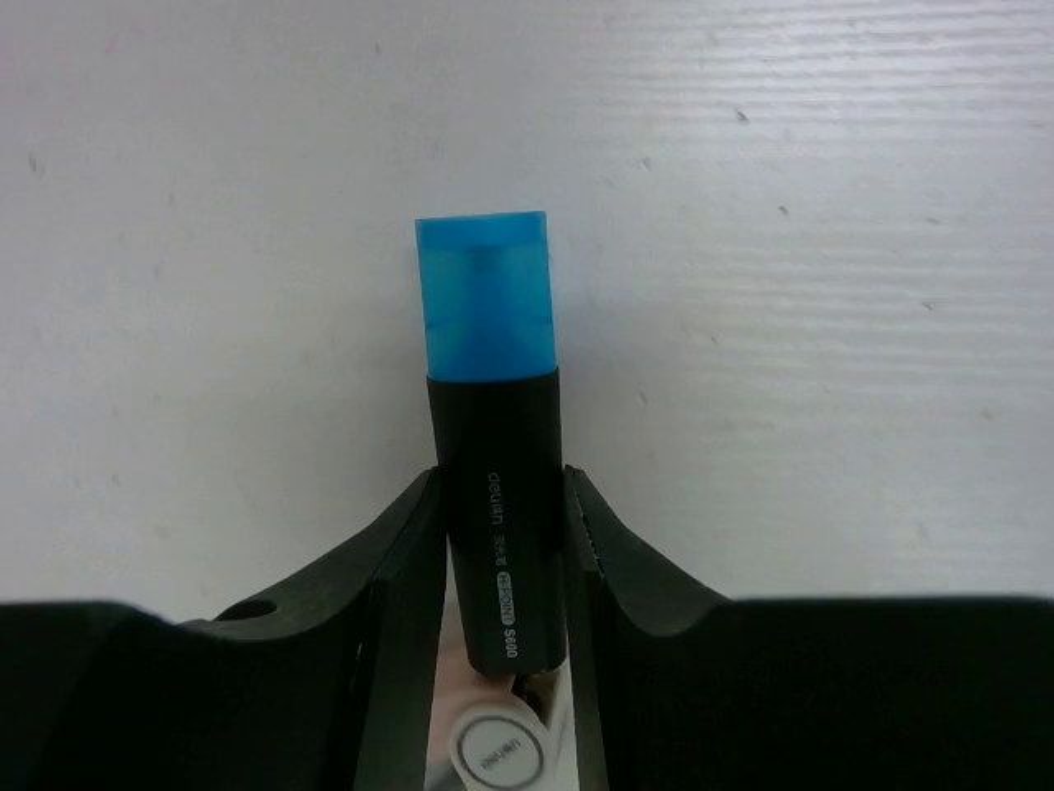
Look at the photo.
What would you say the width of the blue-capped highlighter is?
approx. 0.026 meters
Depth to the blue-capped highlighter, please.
approx. 0.122 meters
